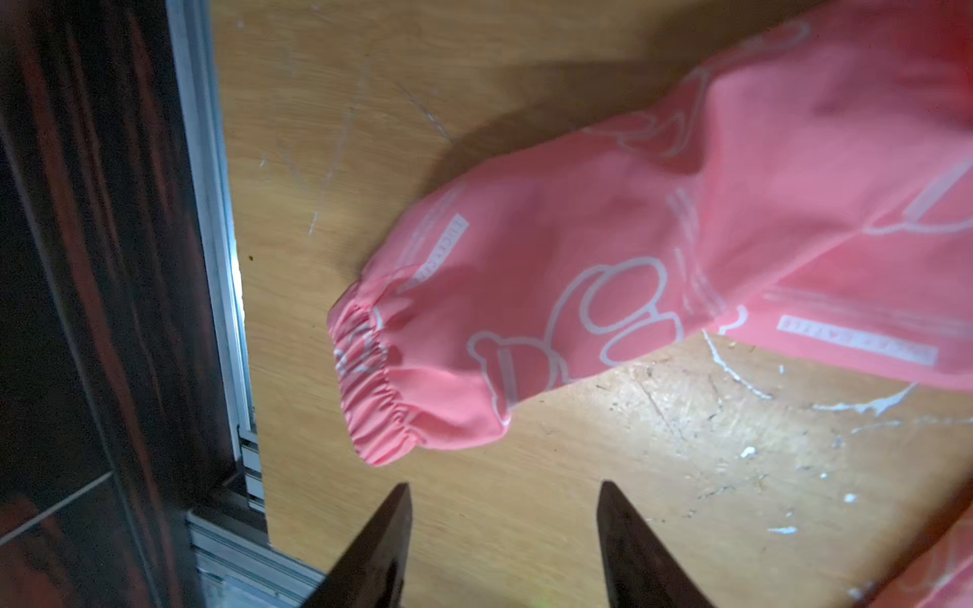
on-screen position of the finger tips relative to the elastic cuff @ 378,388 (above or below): Below.
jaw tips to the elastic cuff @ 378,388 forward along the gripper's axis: 0.049 m.
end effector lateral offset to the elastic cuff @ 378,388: 0.046 m to the left.
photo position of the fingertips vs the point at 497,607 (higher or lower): Higher.
